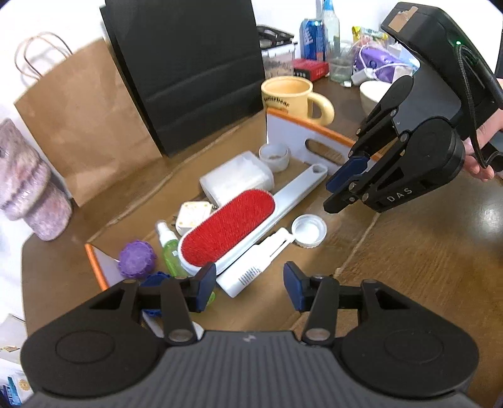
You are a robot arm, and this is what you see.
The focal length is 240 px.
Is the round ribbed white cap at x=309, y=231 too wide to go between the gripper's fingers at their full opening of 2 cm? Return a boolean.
True
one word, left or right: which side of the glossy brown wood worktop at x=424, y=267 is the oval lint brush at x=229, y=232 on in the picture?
Left
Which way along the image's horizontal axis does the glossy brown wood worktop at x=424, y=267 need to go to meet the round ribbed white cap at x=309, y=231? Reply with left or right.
Left
